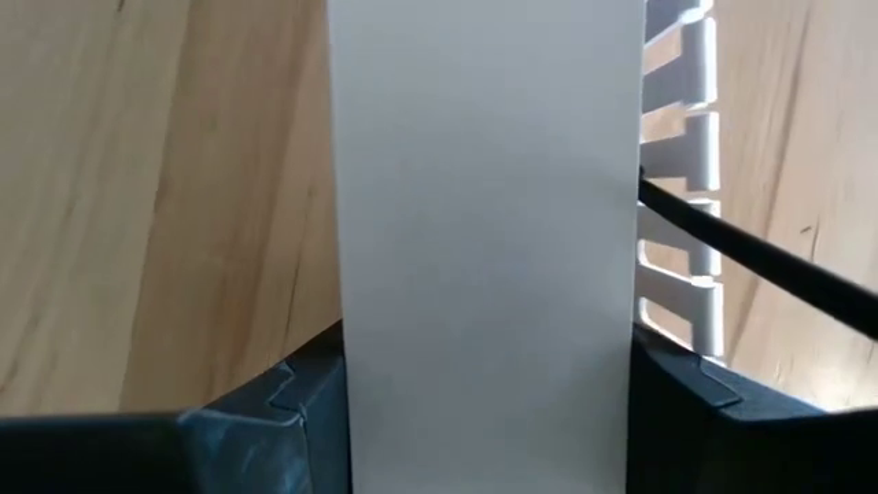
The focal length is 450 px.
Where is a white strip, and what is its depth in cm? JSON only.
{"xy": [486, 87], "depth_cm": 7.6}
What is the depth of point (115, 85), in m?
0.135
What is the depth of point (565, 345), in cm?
7.8
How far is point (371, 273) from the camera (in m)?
0.078
